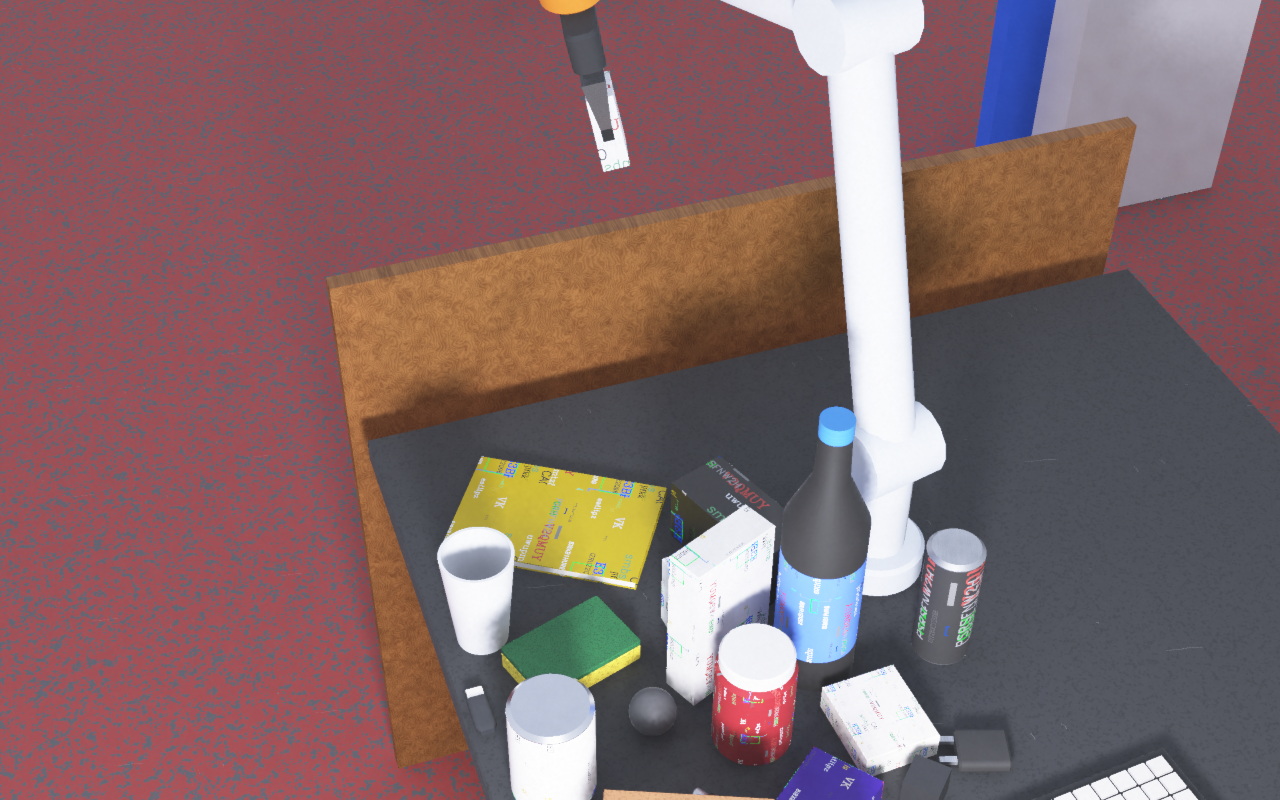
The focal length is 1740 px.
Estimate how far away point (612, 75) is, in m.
3.613
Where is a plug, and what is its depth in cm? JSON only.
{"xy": [978, 750], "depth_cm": 152.1}
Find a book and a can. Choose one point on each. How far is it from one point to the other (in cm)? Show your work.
Book: pixel (564, 519), depth ≈ 173.5 cm
Can: pixel (948, 595), depth ≈ 154.3 cm
Gap across the image ≈ 35.4 cm
Depth gap = 173.5 − 154.3 = 19.2 cm
Total distance = √(gap across the image² + depth gap²) = √(35.4² + 19.2²) = 40.3 cm
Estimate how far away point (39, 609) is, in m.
2.503
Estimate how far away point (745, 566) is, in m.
1.507
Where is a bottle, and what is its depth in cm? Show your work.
Position in the image: (824, 559)
Edges: (780, 543), (867, 554)
Size in pixels = √((867 − 780)² + (554 − 543)²) = 88 px
Real size ≈ 7.5 cm
Distance = focal length × real size ÷ size in pixels = 1740 × 7.5 ÷ 88 = 148.3 cm
